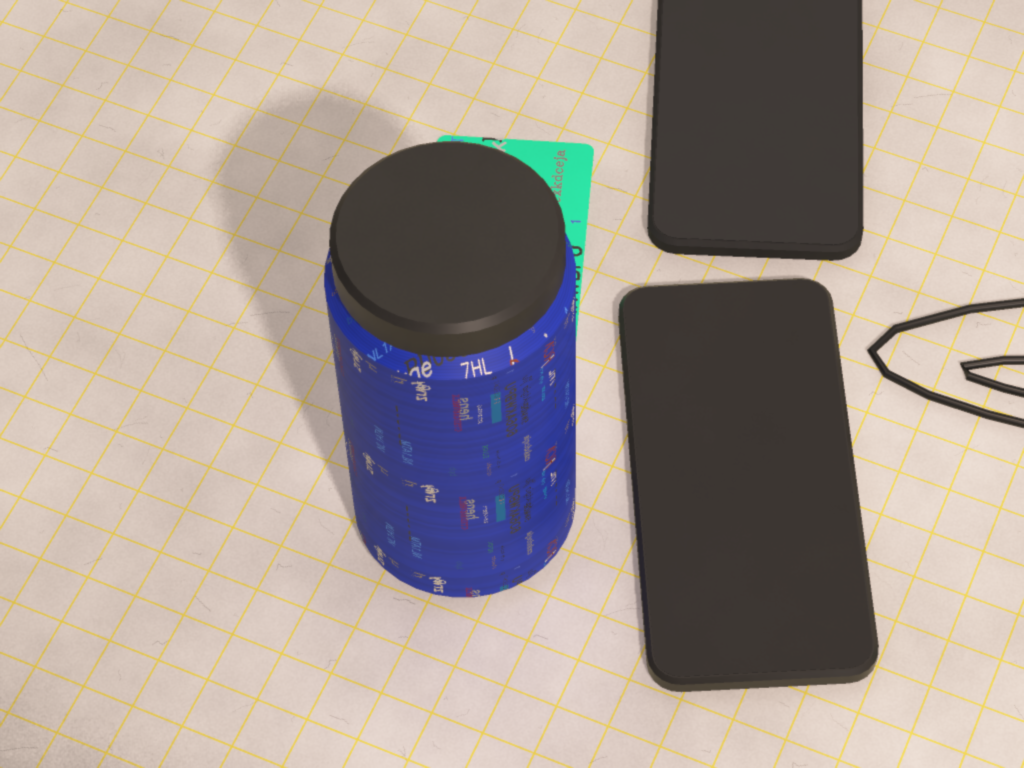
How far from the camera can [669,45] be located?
95.9 cm

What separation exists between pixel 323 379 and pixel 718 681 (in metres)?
0.167

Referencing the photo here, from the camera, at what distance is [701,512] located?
0.859m

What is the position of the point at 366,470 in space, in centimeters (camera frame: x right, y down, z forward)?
(-4.2, 2.5, 80.7)

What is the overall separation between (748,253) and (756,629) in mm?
142

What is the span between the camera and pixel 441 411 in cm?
75.6

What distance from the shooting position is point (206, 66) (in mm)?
968

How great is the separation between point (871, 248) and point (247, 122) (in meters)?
0.218

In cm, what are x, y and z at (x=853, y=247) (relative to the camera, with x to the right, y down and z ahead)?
(11.3, -4.5, 91.5)

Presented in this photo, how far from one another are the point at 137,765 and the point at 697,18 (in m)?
0.330

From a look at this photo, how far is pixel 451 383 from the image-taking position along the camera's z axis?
74.4 cm

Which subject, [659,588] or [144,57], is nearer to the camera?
[659,588]

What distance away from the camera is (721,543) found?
853 mm

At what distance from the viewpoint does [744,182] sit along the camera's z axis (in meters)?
0.927

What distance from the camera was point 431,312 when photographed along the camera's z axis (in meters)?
0.730

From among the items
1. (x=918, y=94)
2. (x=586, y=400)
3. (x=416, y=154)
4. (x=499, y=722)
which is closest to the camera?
(x=416, y=154)
